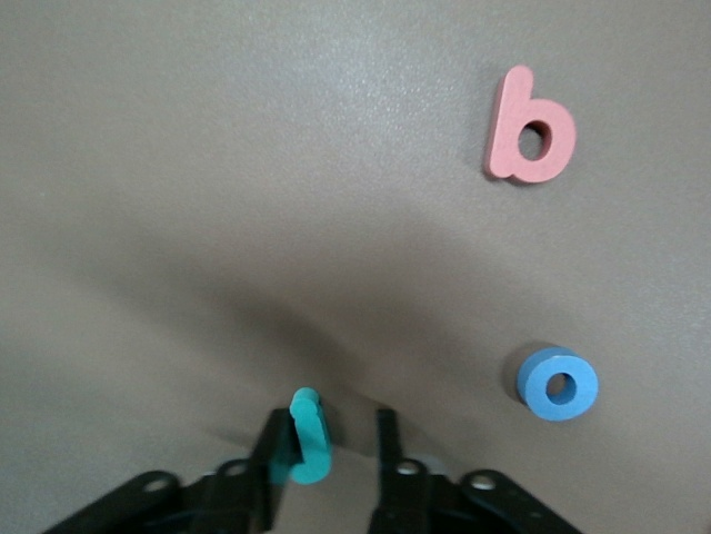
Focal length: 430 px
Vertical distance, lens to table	14cm.
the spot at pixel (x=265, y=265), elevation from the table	0cm.
